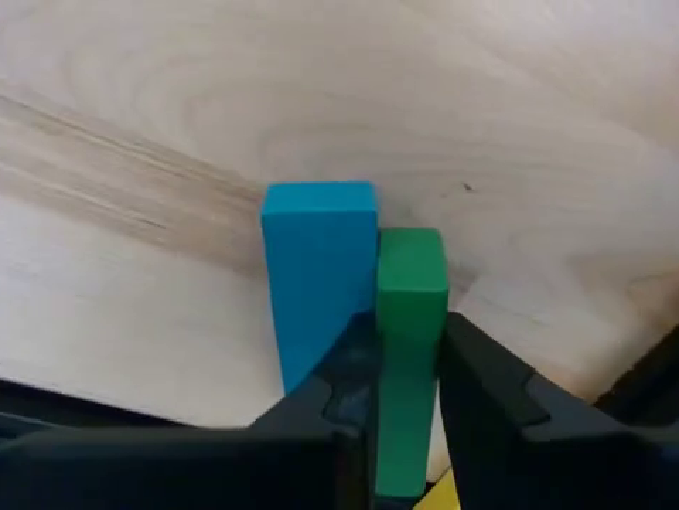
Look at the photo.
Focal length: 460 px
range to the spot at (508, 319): 107 mm.
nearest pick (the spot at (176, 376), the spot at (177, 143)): The spot at (177, 143).
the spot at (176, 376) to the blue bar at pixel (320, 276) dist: 55 mm.
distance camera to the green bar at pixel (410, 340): 85 mm.
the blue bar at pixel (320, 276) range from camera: 85 mm.
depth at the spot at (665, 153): 85 mm.
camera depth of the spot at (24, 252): 97 mm.
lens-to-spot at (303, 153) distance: 85 mm.
